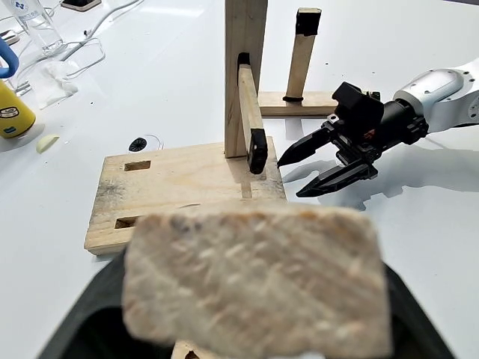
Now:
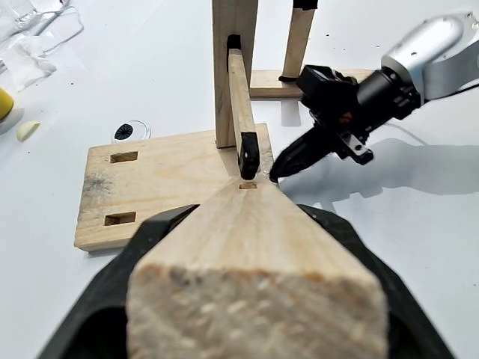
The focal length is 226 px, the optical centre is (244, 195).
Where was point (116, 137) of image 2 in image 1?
[130, 149]
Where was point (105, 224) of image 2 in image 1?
[116, 227]
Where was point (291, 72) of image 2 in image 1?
[294, 92]
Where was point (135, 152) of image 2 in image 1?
[148, 162]
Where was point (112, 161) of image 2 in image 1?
[126, 169]
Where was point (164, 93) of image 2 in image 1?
[176, 112]
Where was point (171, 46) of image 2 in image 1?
[184, 72]
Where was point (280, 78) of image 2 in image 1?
[284, 98]
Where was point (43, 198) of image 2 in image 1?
[56, 204]
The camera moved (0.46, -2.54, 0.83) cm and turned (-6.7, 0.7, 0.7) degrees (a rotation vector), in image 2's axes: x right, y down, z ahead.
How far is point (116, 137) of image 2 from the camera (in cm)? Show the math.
Same point in image 1: (130, 149)
Lens distortion: small
With the camera's turn undone = (130, 149) rotated by (6.7, -0.7, -0.7) degrees = (122, 122)
Disparity in y = 122 - 137 = -15 px
Pixels from centre = 122 - 195 = -73 px
Depth = (focal length · move down - pixels from centre · move ahead) / disparity = (226 · (-2.54) - (-73) · 0.83) / (-15) = (-574.04 - (-60.59)) / (-15) = -513.45 / (-15) = 34.2 cm
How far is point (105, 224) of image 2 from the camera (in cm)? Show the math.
Same point in image 1: (116, 227)
Lens distortion: small
With the camera's turn undone = (116, 227) rotated by (6.7, -0.7, -0.7) degrees = (114, 202)
Disparity in y = 202 - 224 = -22 px
Pixels from centre = 202 - 195 = 7 px
Depth = (focal length · move down - pixels from centre · move ahead) / disparity = (226 · (-2.54) - 7 · 0.83) / (-22) = (-574.04 - 5.81) / (-22) = -579.85 / (-22) = 26.4 cm
